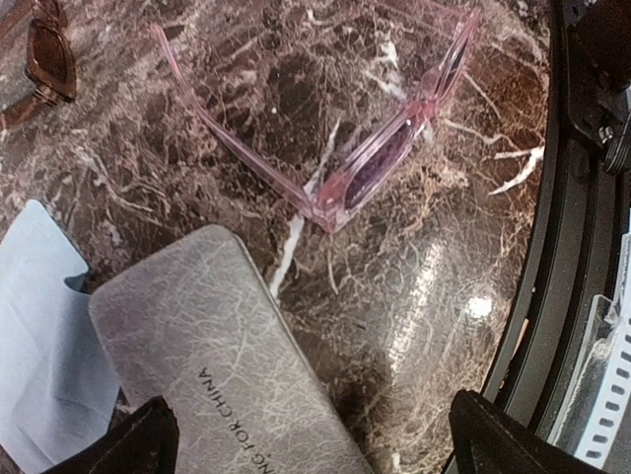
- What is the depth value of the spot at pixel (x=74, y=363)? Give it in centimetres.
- Roughly 13.4 cm
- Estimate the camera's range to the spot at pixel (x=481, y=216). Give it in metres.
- Roughly 0.155 m
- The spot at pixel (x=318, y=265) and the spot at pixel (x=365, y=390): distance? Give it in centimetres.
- Roughly 6.0 cm
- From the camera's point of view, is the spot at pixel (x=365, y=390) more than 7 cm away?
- Yes
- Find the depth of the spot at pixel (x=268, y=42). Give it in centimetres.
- Roughly 17.3 cm
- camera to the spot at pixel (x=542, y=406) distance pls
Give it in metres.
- Roughly 0.135 m
